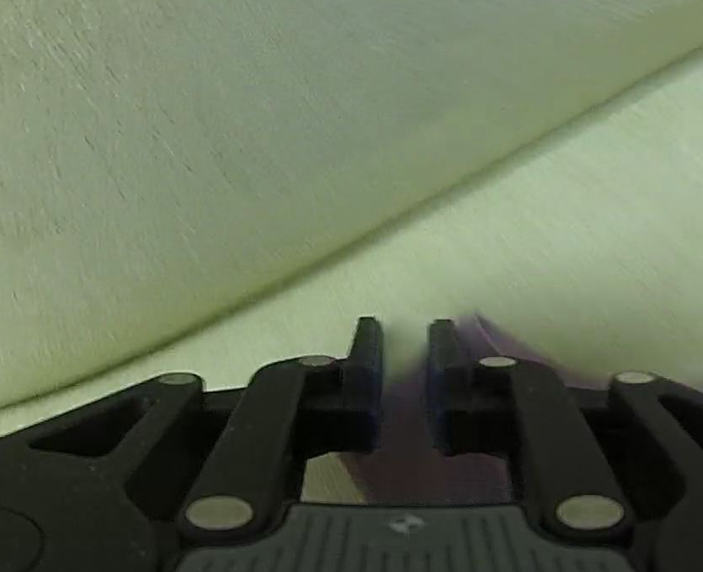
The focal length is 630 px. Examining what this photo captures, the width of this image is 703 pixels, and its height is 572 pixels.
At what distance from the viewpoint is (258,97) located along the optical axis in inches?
5.53

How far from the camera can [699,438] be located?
8.0 centimetres

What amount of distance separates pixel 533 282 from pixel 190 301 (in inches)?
3.85

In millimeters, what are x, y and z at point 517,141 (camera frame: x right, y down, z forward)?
(49, -42, 176)

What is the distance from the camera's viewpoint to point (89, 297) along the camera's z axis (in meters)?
0.170

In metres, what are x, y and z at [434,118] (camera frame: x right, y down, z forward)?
(0.022, -0.044, 0.159)

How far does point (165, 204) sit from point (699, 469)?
0.133m

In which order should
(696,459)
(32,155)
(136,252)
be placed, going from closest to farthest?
(696,459), (32,155), (136,252)

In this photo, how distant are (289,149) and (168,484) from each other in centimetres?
9.5

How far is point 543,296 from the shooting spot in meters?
0.158

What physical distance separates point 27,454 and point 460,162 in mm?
139

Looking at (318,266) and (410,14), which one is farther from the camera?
(318,266)

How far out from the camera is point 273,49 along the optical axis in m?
0.133

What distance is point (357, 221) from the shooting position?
0.585 feet

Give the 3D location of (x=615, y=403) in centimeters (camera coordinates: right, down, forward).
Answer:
(3.9, 1.9, 8.9)

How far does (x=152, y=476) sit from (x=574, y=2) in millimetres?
146

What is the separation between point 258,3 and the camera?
124mm

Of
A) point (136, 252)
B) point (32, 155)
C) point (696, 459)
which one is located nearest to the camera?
point (696, 459)

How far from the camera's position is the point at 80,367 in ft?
0.625

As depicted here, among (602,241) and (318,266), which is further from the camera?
(318,266)

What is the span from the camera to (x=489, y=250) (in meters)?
0.173

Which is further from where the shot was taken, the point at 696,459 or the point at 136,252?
the point at 136,252

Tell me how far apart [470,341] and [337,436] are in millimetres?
65
